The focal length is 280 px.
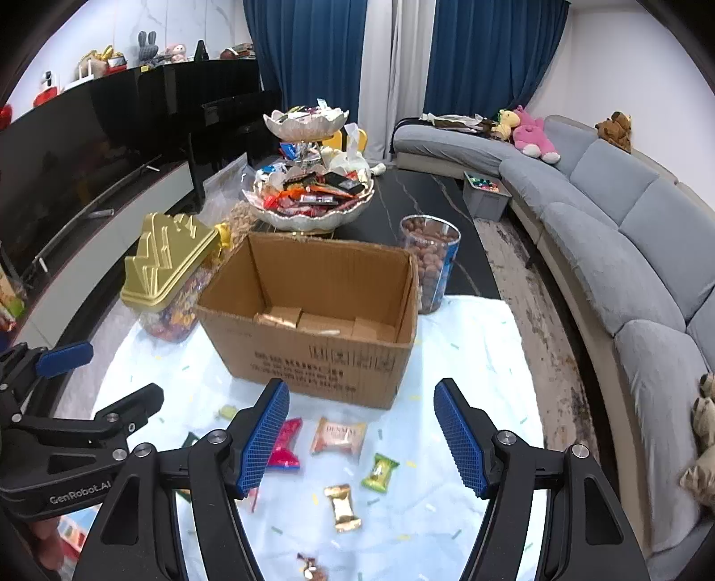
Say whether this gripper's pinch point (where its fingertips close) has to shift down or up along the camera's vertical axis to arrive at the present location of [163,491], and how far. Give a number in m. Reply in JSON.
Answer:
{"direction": "down", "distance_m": 0.022}

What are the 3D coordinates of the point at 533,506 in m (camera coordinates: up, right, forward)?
(-0.263, 0.227, 0.238)

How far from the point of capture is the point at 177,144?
1.241 metres

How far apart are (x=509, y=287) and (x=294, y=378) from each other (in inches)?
45.18

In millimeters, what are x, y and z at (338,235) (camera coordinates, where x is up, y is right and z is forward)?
(170, -54, 633)

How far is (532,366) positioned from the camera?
2.807ft

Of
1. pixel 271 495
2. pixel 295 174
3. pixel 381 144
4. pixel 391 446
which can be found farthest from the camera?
pixel 381 144

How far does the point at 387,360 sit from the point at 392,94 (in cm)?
254.2

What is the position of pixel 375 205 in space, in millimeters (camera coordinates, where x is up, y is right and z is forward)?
(292, 39, 751)

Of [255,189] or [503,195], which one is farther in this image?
[503,195]

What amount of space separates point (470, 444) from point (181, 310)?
1.503 feet

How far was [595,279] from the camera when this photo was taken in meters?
0.663

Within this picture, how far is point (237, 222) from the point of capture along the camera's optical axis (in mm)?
621

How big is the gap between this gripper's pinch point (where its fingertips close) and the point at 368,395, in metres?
0.198

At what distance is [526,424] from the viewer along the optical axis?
12.69 inches

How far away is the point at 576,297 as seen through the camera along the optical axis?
82.7 cm

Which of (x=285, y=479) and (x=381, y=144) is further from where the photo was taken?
(x=381, y=144)

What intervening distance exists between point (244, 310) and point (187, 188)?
1.561 meters

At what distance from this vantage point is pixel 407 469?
11.51 inches

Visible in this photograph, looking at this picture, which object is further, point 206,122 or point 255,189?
point 206,122

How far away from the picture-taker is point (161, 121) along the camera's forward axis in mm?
1086

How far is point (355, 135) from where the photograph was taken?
0.695m

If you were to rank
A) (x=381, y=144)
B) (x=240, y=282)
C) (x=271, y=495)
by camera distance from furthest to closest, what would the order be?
(x=381, y=144) → (x=240, y=282) → (x=271, y=495)

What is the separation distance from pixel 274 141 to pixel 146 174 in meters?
1.280

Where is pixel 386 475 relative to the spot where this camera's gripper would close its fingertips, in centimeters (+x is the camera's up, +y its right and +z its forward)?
(-15.9, 2.7, 14.8)

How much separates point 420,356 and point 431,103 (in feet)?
8.364

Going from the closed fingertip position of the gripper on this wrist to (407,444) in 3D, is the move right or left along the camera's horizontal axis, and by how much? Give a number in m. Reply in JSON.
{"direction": "right", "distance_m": 0.057}
